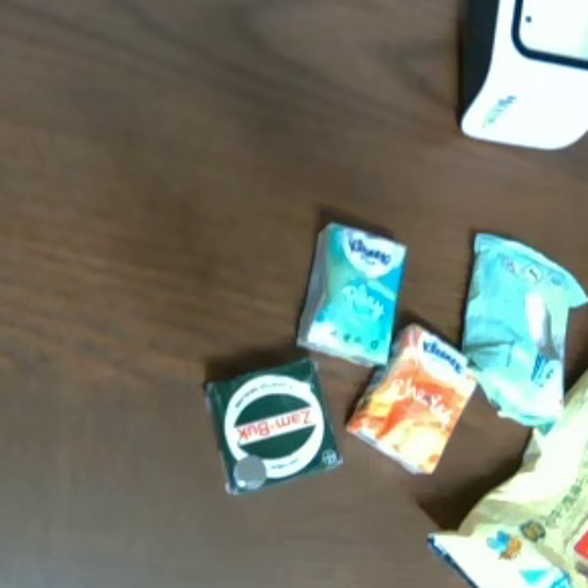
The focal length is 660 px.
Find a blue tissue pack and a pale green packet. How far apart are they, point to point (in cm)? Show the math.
Blue tissue pack: at (355, 278), depth: about 38.0 cm
Pale green packet: at (526, 290), depth: about 40.6 cm
Difference across the image: about 10.8 cm
Depth difference = 40.6 - 38.0 = 2.6 cm
Distance = sqrt(difference across the image^2 + depth difference^2) = sqrt(10.8^2 + 2.6^2) = 11.1 cm
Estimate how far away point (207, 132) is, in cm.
41.3
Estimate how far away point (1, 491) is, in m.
0.35
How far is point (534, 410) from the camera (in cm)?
39.0
